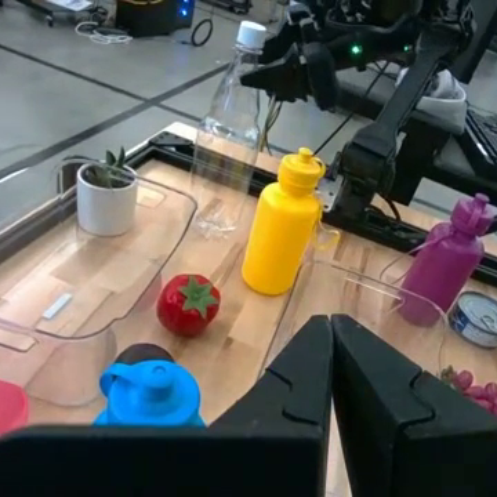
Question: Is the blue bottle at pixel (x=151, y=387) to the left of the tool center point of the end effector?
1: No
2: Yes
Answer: 2

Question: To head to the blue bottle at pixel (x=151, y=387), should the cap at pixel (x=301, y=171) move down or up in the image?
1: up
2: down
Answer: 2

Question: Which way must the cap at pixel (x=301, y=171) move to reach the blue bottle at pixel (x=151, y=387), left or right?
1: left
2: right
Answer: 1

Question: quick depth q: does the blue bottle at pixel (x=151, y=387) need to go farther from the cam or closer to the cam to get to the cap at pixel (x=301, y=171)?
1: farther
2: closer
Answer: 1

